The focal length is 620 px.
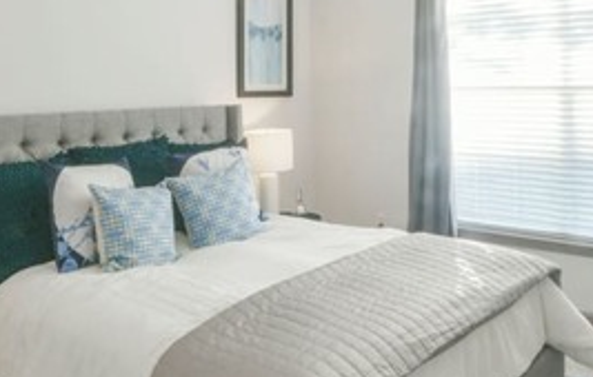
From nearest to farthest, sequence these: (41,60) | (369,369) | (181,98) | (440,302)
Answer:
(369,369) → (440,302) → (41,60) → (181,98)

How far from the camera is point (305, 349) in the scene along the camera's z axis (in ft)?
5.75

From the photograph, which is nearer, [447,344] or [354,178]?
[447,344]

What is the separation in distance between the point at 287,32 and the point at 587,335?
302 centimetres

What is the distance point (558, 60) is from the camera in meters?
3.52

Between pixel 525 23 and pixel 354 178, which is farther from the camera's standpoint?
pixel 354 178

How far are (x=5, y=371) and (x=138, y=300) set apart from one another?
0.59 meters

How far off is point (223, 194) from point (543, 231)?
2012mm

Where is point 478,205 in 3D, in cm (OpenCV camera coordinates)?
(124, 11, 406)

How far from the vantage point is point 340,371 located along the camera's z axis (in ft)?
5.45

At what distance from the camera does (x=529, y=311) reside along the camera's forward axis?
2410mm

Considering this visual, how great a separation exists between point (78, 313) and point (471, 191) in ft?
8.66

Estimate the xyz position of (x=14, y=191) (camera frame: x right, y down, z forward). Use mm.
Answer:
(-1161, -1, 2886)

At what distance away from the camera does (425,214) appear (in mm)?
4070

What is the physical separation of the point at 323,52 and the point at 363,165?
3.04 ft

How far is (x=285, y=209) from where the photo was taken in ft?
15.7

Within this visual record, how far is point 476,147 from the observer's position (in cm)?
402

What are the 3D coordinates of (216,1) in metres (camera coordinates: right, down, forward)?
(-0.50, -1.24, 4.13)

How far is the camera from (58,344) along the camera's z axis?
228cm

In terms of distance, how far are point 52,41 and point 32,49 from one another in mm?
115

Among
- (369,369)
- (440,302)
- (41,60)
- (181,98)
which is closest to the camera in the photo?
(369,369)

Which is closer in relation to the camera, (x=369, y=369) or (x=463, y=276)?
(x=369, y=369)

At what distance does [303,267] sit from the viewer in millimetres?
2567
